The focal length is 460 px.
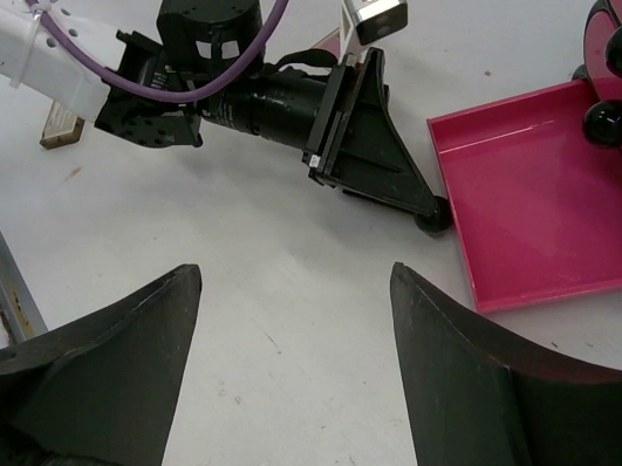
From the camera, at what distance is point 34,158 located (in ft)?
1.911

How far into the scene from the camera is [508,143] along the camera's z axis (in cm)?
38.5

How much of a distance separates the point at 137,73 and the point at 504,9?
1.238 feet

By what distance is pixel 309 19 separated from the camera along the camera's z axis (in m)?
0.560

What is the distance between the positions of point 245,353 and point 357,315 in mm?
97

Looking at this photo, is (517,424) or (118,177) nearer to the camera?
(517,424)

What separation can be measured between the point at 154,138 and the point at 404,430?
0.301 meters

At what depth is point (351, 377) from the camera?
13.44 inches

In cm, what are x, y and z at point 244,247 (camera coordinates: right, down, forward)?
(-6.2, 1.3, 42.5)

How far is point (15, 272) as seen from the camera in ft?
1.629

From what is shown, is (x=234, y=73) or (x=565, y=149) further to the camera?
(x=565, y=149)

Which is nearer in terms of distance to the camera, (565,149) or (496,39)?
(565,149)

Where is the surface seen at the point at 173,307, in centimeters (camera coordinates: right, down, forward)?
(-3.7, 2.0, 12.4)

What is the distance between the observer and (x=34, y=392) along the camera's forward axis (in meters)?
0.063

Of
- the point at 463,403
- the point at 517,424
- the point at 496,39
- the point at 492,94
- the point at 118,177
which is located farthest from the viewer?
the point at 118,177

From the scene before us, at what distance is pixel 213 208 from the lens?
0.458 m

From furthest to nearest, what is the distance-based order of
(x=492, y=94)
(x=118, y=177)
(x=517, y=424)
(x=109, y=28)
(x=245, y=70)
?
(x=118, y=177) > (x=492, y=94) > (x=109, y=28) > (x=245, y=70) > (x=517, y=424)

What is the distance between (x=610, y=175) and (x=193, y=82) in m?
0.325

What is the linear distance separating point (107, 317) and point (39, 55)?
317 mm

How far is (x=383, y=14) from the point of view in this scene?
334mm

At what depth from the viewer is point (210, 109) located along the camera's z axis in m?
0.366

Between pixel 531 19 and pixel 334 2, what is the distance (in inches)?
9.11

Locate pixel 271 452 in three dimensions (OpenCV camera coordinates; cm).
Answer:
(-2.9, 15.9, 33.2)
